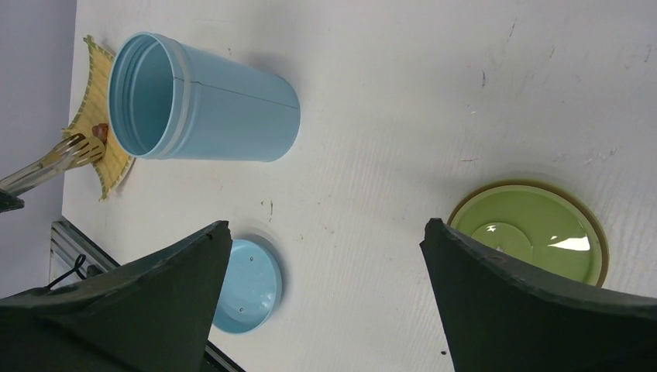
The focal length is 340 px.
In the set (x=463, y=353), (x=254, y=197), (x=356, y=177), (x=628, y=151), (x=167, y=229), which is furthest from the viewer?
(x=167, y=229)

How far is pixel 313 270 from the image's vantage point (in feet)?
1.245

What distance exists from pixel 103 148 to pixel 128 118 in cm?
38.5

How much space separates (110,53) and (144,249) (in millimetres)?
365

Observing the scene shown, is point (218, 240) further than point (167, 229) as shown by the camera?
No

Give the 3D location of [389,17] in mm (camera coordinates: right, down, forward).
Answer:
(58, -164, 317)

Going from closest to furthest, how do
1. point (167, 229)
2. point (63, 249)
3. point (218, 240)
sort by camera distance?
point (218, 240), point (167, 229), point (63, 249)

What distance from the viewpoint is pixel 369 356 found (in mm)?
344

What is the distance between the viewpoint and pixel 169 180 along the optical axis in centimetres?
52.4

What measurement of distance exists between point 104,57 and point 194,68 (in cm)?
46.3

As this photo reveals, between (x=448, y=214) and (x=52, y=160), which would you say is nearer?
(x=448, y=214)

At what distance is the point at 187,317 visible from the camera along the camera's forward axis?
0.339ft

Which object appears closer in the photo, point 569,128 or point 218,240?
point 218,240

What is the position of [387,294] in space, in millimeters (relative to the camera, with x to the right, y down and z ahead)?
(58, 104, 330)

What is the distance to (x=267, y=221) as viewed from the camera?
0.413 m

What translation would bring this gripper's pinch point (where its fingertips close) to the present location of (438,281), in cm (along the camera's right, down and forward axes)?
(4.4, 1.8, -1.9)

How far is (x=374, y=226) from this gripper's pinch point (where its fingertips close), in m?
0.192

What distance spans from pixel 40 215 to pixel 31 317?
0.966m

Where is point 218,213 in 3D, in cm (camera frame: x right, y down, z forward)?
(-15.3, 3.4, 46.4)

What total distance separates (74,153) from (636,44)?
765 mm

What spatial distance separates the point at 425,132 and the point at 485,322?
234mm

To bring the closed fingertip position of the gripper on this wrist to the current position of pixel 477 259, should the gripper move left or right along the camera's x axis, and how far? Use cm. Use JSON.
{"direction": "right", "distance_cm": 4.4}

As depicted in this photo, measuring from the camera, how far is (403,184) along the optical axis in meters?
0.317

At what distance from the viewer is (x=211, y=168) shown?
0.467 metres

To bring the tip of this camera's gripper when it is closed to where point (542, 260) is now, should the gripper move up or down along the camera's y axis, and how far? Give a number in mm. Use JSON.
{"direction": "down", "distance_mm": 36}

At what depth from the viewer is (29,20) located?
64.8cm

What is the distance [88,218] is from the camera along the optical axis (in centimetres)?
68.9
